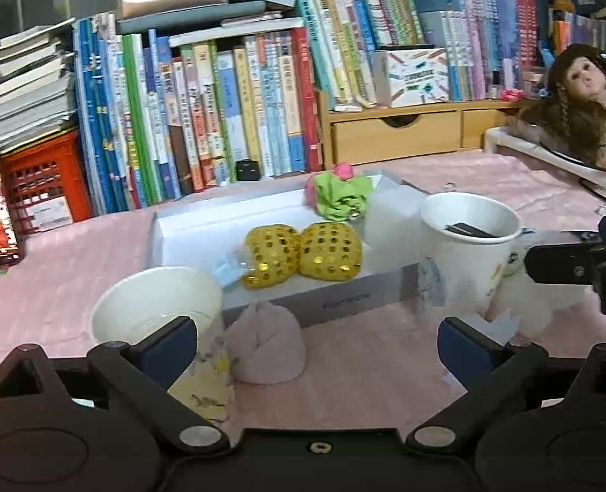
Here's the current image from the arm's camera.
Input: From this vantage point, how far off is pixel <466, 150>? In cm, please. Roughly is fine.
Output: 66
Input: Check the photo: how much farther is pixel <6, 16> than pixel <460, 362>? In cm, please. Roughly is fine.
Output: 47
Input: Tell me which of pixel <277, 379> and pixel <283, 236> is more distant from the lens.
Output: pixel <283, 236>
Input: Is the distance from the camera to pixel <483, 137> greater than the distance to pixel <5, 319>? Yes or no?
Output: yes
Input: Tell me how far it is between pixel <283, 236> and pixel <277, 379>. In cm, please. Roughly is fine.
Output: 14
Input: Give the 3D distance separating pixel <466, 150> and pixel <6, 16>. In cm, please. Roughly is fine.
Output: 100
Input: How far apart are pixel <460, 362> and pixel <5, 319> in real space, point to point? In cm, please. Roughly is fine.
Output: 42
